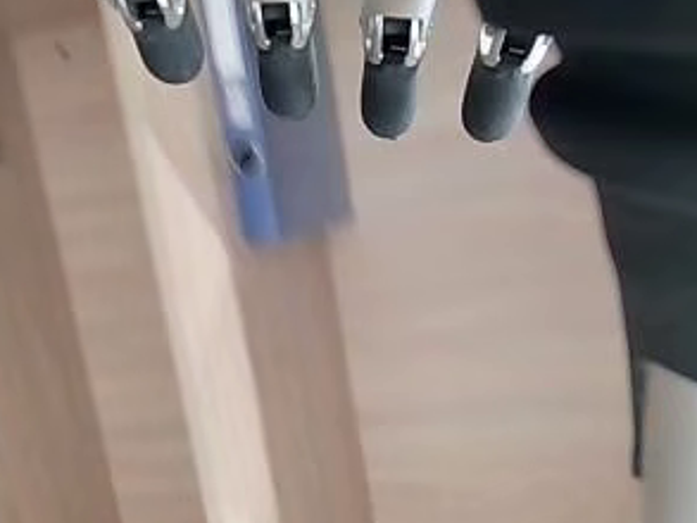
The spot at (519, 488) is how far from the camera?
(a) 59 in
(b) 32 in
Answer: b
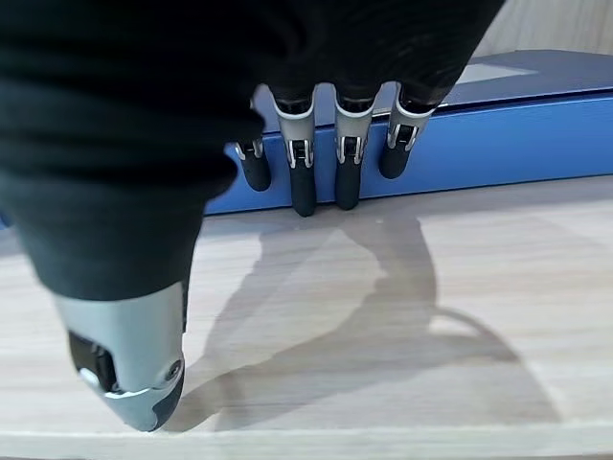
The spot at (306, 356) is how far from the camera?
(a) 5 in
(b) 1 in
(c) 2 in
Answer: a
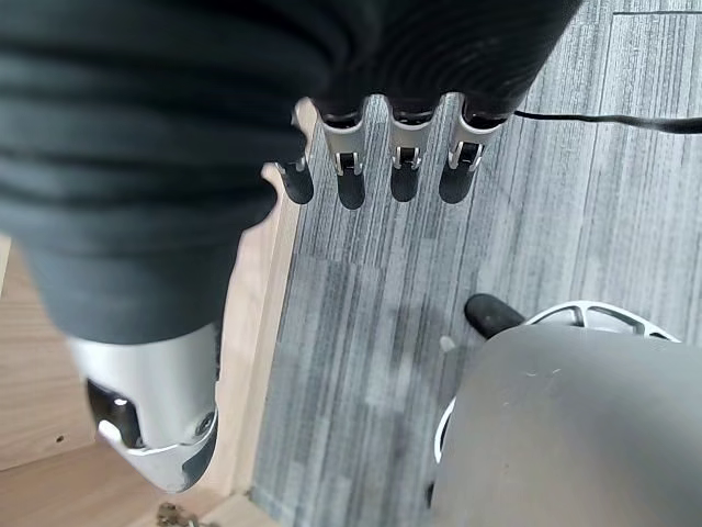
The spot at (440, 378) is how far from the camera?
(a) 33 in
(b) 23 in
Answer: b
